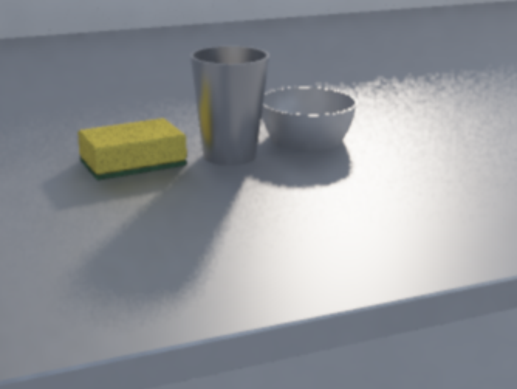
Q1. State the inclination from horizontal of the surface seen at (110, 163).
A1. 89°.

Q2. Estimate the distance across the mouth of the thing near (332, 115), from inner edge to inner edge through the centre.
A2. 4 inches.

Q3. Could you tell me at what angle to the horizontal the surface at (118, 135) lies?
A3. 0°.

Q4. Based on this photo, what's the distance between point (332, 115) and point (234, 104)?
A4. 4 inches.

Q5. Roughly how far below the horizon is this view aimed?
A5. 23°.

